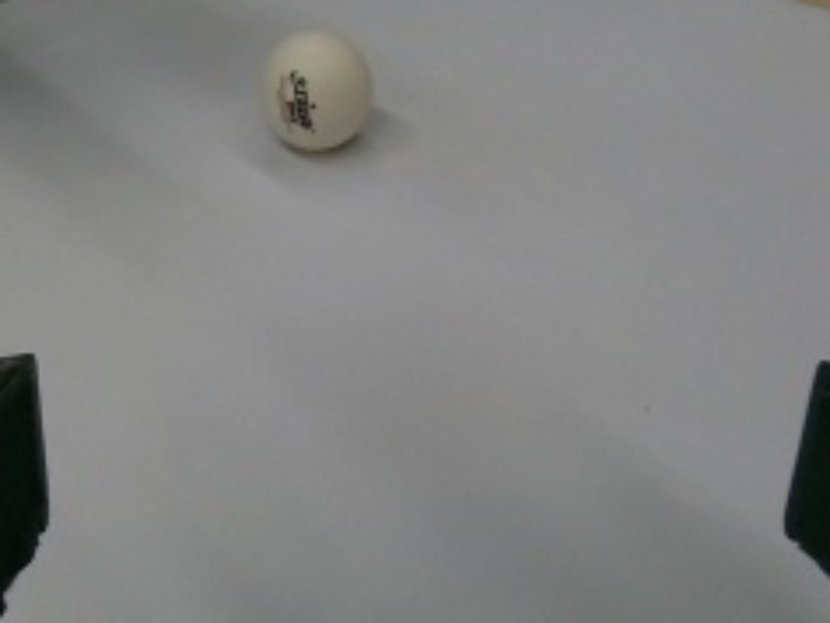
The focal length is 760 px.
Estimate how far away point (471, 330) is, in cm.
21.5
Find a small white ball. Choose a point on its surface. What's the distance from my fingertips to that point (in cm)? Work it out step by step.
Where the fingertips would meet: pixel (398, 365), depth ≈ 11.2 cm
Small white ball: pixel (316, 85), depth ≈ 25.1 cm
Ahead = object depth - fingertip depth = 25.1 - 11.2 = 13.9 cm
Right of the fingertips ≈ -1.6 cm
Down from the fingertips ≈ -8.4 cm
Straight-line distance = √(ahead² + right² + down²) = √(13.9² + (-1.6)² + (-8.4)²) = 16.3 cm
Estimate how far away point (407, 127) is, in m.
0.286
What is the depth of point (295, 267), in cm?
23.6
